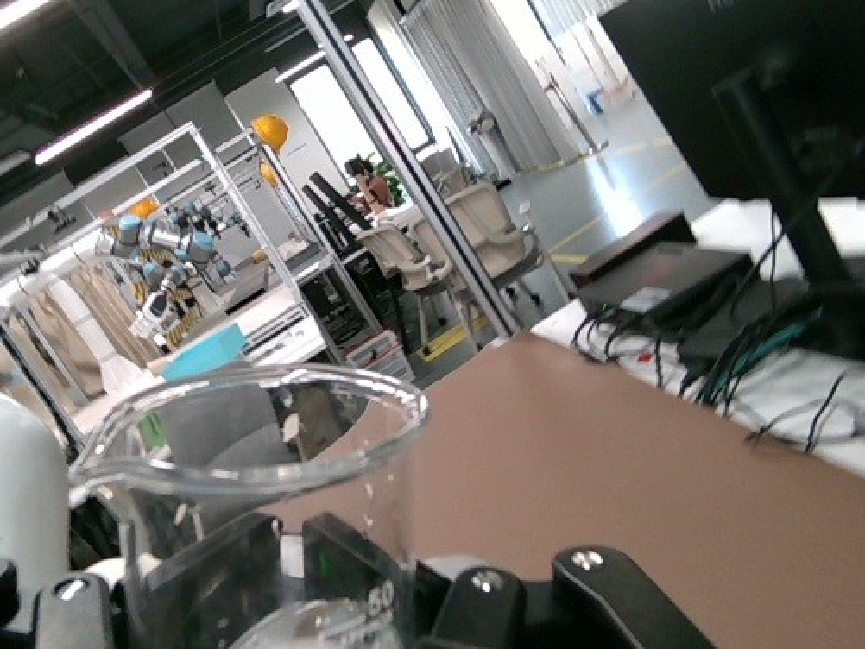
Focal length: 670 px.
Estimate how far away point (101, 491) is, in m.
0.098
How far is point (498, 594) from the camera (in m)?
0.106
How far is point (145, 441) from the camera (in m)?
0.116
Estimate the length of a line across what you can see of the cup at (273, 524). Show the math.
Real size: about 4.3 cm
Endpoints: (121, 524), (410, 524)
Size in pixels = 410 - 121 = 289 px
